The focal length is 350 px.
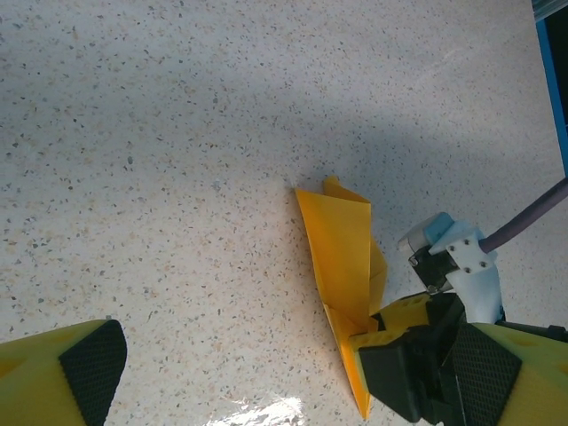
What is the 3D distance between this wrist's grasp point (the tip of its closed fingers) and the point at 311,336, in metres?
0.209

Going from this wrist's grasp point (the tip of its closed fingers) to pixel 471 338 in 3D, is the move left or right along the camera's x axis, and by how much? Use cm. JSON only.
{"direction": "right", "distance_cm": 4.5}

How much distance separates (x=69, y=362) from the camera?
7.1 cm

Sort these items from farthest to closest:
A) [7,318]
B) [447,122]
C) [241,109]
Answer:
[447,122]
[241,109]
[7,318]

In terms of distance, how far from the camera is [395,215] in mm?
366

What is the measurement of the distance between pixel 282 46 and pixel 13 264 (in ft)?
0.900

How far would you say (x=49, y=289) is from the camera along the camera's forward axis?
0.203 meters

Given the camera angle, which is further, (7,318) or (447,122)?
(447,122)

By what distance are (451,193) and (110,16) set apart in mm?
394

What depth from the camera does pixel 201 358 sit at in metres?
0.241

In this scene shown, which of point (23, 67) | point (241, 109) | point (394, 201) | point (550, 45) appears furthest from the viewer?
point (550, 45)

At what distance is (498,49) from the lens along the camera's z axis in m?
0.556

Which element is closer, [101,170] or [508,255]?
[101,170]

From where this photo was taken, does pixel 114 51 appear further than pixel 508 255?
No

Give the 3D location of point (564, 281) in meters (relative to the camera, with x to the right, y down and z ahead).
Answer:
(0.443, 0.109, 0.539)

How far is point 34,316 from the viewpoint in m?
0.198

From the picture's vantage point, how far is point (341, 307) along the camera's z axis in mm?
287

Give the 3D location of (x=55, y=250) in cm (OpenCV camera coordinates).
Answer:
(-13.9, 2.3, 20.8)

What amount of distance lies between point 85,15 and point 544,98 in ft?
2.364

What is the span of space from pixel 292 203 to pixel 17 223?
19.3 cm

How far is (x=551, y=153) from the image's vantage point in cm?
59.4

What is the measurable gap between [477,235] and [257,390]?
0.189 meters

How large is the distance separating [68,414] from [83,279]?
163 millimetres

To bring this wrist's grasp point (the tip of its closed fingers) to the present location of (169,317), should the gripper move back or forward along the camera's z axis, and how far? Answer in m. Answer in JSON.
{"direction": "forward", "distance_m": 0.142}

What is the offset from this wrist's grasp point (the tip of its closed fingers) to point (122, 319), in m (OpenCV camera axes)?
(-0.105, 0.034, 0.127)

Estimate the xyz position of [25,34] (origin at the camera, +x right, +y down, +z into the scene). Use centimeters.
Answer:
(-16.6, -11.4, 22.0)

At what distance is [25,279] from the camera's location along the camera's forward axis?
199 millimetres
